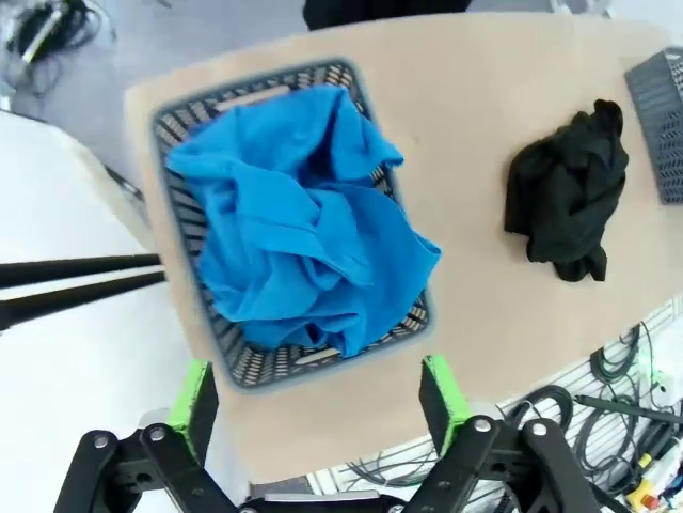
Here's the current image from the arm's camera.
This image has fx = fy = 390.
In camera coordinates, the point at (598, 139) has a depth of 44.4 cm.
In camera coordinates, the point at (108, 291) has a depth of 46.6 cm.
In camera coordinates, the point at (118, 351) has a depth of 71.4 cm.
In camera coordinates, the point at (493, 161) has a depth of 51.9 cm.
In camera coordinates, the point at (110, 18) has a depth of 122.9 cm.
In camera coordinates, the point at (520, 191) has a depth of 49.9 cm.
